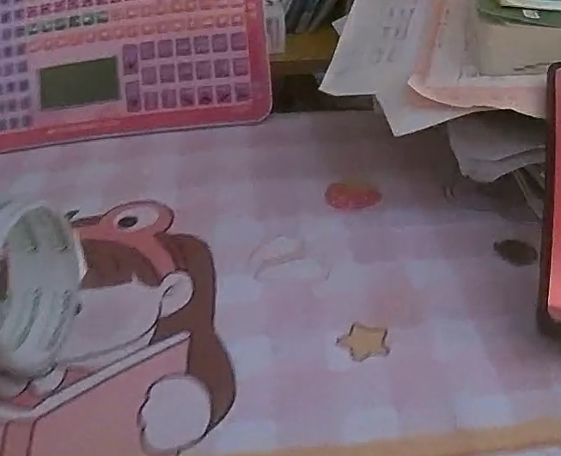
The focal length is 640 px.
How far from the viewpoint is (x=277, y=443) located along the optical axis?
0.840 feet

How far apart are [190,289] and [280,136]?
191 millimetres

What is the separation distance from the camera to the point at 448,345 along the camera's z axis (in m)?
0.299

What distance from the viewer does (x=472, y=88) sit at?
355mm

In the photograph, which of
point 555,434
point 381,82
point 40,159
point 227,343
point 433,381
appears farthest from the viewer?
point 40,159

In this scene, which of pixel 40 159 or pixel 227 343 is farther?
pixel 40 159

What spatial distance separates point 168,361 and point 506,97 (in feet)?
0.768

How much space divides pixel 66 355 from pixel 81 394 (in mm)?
30

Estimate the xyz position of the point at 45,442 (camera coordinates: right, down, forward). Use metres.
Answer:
(-0.104, 0.093, 0.260)

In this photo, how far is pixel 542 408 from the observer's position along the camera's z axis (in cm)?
26.3

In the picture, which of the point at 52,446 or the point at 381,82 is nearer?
the point at 52,446

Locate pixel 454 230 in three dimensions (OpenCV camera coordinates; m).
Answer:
(0.105, 0.000, 0.381)

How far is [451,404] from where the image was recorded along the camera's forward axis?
0.883 ft

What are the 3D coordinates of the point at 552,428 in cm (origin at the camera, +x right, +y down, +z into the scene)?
(12.0, 8.4, 25.3)

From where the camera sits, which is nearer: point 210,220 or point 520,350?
point 520,350

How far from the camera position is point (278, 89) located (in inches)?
21.79

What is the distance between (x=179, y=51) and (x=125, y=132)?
0.080m

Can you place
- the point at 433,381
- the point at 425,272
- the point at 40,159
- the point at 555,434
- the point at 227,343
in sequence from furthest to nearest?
the point at 40,159, the point at 425,272, the point at 227,343, the point at 433,381, the point at 555,434

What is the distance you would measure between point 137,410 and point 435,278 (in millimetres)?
172

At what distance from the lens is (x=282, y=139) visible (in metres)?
0.493

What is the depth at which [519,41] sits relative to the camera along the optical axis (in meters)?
0.354

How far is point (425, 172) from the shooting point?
17.35 inches

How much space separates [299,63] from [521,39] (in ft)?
0.732
